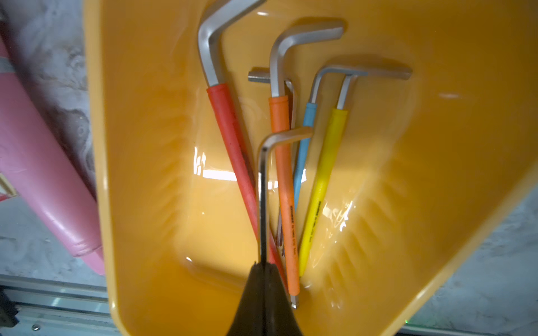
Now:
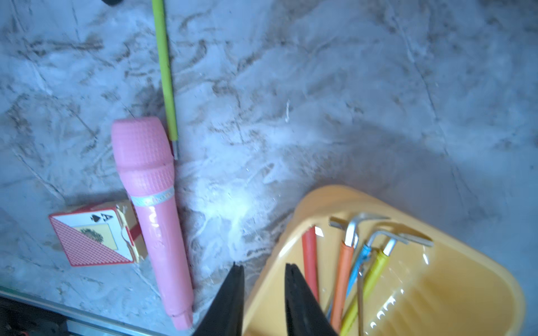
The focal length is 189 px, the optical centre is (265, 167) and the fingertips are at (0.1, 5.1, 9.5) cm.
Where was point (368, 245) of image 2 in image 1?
[313, 98]
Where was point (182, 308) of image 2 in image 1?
[89, 242]
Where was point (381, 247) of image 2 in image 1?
[335, 101]
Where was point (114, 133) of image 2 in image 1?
out of view
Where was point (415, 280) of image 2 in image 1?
[393, 145]
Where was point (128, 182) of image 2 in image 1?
out of view
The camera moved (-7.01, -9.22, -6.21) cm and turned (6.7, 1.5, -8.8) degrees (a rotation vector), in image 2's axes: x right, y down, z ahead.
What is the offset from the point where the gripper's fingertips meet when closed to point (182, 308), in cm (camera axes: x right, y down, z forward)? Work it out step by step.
In image 1: (89, 242)
Lens distortion: small
With the camera's turn undone = (89, 242) rotated by (-6.7, -1.5, 8.8) degrees = (59, 240)
Disparity in x = 59 - 182 = -123 px
Pixels from centre = 59 - 265 = -206 px
Depth = (focal length * move right - pixels from centre * move ahead) / disparity = (189 * (-7.01) - (-206) * (-6.21)) / (-123) = (-1324.89 - 1279.26) / (-123) = -2604.15 / (-123) = 21.2 cm
Right of the camera: about -9.2 cm
Down from the camera: about 14.9 cm
Offset = (right, down, depth) - fingertips = (-9.2, 14.9, 21.2) - (0.1, 5.1, 9.5) = (-9.3, 9.8, 11.7) cm
Would the fingertips close on that exact spot? no
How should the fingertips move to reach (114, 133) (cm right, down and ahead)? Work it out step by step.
In image 1: out of view, so can't triangulate
Depth: about 14.9 cm
Right of the camera: about -11.9 cm
Down from the camera: about -2.5 cm
Offset = (right, down, depth) - fingertips = (-11.9, -2.5, 14.9) - (0.1, 5.1, 9.5) = (-12.0, -7.6, 5.4) cm
Would the fingertips close on that exact spot? no
